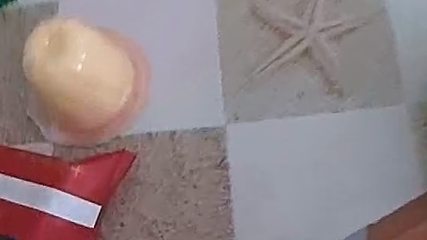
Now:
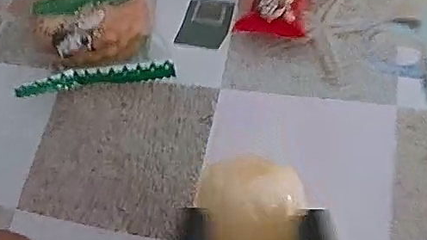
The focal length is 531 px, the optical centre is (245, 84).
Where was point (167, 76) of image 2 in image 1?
[11, 2]
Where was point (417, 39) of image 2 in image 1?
out of view
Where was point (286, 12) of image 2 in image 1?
out of view
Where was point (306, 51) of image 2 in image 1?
out of view
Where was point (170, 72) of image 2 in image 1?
out of view
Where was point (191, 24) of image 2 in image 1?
out of view
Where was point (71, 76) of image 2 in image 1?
out of view
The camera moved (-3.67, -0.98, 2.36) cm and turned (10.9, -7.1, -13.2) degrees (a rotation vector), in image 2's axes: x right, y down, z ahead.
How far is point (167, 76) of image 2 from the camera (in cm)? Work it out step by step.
Match in image 1: (11, 2)
Lens distortion: too large to triangulate
Depth ≈ 19.5 cm
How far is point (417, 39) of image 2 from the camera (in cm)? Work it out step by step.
Match in image 1: out of view, so can't triangulate
Depth ≈ 20.5 cm
